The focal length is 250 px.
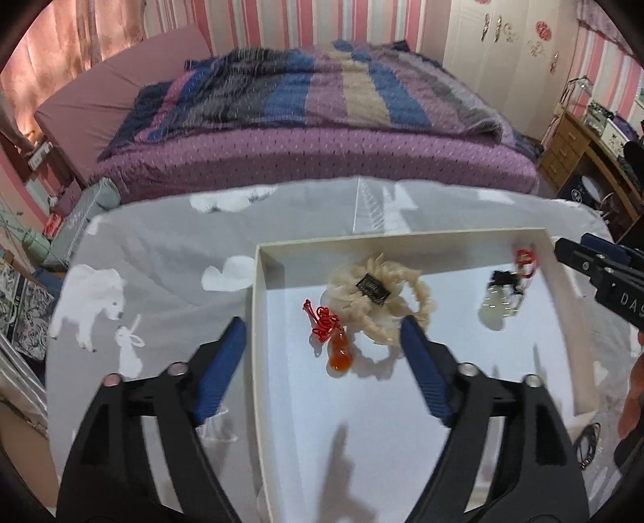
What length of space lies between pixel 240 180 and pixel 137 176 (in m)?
0.496

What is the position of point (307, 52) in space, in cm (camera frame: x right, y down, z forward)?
(-11.3, -159.5, 145.7)

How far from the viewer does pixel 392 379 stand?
0.168 m

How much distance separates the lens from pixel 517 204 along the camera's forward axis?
270mm

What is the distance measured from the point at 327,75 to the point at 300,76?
0.142 m

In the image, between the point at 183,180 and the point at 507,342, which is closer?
the point at 507,342

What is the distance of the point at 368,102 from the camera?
0.843 m

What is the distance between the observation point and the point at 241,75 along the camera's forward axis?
3.630ft

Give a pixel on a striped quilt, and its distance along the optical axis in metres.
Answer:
(322, 89), 0.937 metres

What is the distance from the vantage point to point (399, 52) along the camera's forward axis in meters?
1.592

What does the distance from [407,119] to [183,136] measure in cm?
90.5

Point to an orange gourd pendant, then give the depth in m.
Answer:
(339,356), 0.174 m

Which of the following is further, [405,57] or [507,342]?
[405,57]

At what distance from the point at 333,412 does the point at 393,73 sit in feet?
5.193

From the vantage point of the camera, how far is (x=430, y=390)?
0.074m

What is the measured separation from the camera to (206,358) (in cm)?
7.8

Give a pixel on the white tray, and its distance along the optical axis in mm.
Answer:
[258,306], 173 mm

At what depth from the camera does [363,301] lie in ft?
0.581

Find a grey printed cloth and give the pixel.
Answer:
[161, 258]

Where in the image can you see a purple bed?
(314, 161)

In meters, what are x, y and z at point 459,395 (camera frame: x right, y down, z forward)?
(0.045, 0.045, 0.062)

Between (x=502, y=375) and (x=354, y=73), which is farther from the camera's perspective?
(x=354, y=73)
